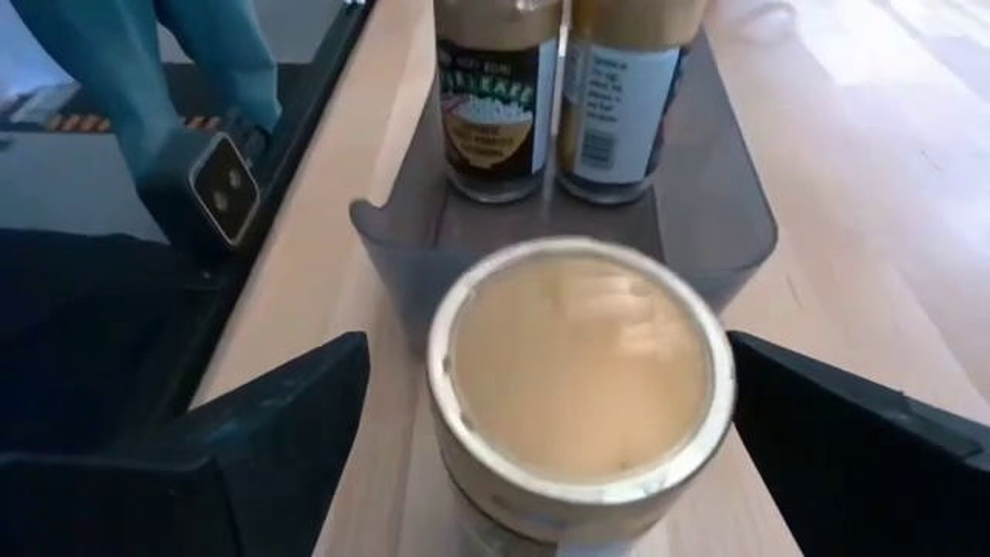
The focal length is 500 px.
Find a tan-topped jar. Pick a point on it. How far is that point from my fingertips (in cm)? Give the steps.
Where the fingertips would meet: pixel (542, 360), depth ≈ 10.9 cm
Tan-topped jar: pixel (582, 372), depth ≈ 9.4 cm
Forward = object depth - fingertip depth = 9.4 - 10.9 = -1.5 cm
Right of the fingertips ≈ 0.6 cm
Down from the fingertips ≈ 0.0 cm
Total distance = √(forward² + right² + down²) = √((-1.5)² + 0.6² + 0.0²) = 1.6 cm
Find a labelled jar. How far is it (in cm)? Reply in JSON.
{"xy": [497, 33], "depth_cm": 20.6}
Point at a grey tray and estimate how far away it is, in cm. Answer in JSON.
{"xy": [424, 225], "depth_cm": 27.5}
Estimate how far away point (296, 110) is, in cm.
35.3
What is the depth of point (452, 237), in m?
0.272
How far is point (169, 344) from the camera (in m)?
0.225
